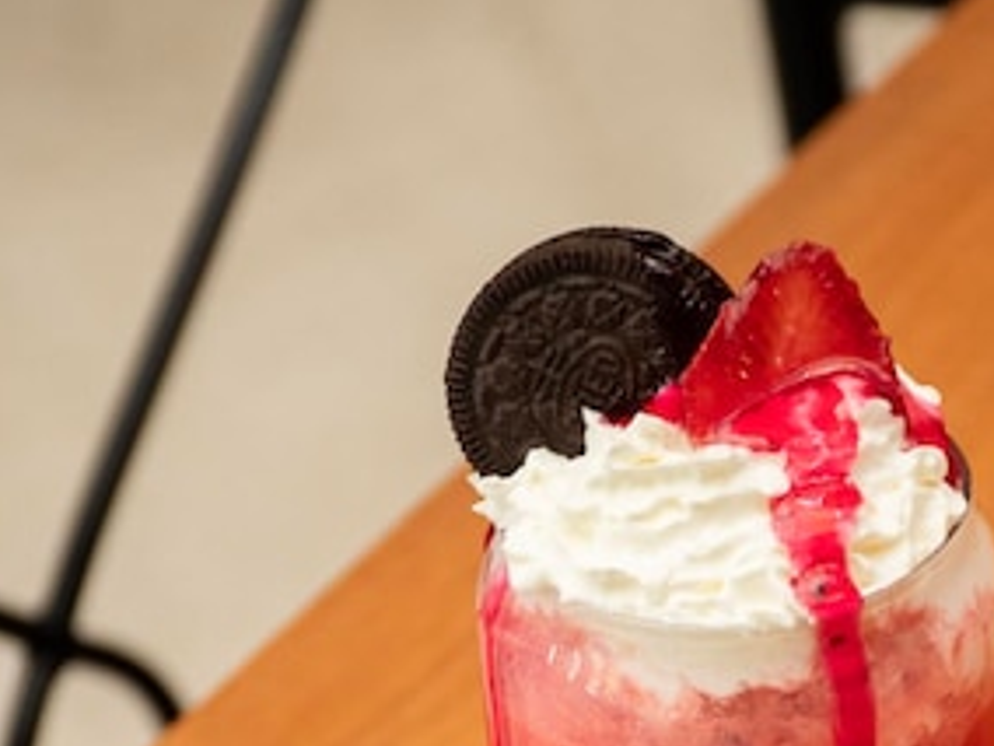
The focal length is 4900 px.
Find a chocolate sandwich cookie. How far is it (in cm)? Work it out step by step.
Pixel: (575, 341)
Opposite edges: (453, 425), (698, 257)
Size in the image = sqrt((698 - 453)^2 + (425 - 257)^2) = 297 px
True size: about 4.2 cm
Depth = focal length * true size / size in the image = 4900 * 4.2 / 297 = 69.3 cm
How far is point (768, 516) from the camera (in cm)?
68.6
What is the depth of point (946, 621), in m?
0.695
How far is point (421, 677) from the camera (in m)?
0.915
